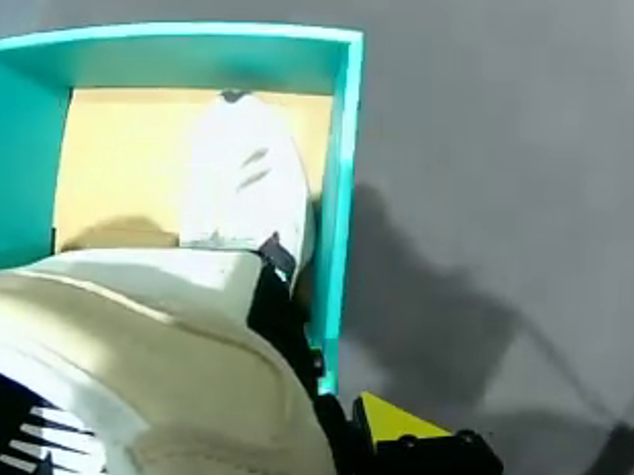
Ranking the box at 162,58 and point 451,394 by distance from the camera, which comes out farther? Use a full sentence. Ranking the box at 162,58 and point 451,394 by depth, the farther comes out as point 451,394.
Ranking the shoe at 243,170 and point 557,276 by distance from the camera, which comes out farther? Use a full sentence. Ranking the shoe at 243,170 and point 557,276 by depth, the farther comes out as point 557,276.
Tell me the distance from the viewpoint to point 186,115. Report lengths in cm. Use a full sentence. From the lens, point 186,115 is about 38.0 cm away.
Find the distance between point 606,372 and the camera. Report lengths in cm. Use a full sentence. The distance between the lens and point 606,372 is 40.1 cm.
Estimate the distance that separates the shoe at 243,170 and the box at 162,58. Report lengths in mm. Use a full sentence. As the crow flies, the shoe at 243,170 to the box at 162,58 is 109 mm.
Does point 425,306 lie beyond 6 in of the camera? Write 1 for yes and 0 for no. 1
